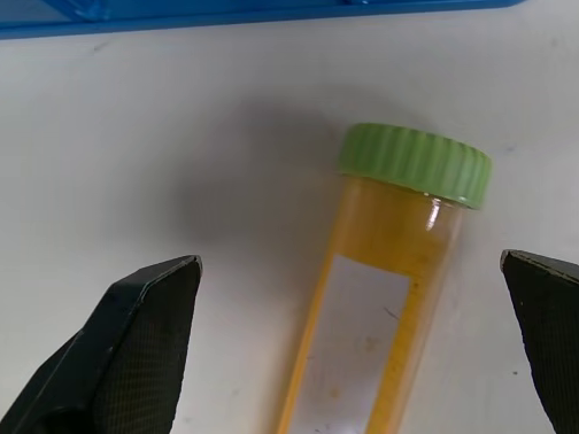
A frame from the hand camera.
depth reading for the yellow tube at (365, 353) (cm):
10.5
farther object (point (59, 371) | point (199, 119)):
point (199, 119)
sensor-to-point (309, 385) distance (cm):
11.0
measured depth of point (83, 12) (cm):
12.5
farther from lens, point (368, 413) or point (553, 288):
point (368, 413)
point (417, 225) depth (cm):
10.1
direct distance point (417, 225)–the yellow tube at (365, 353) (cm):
3.2
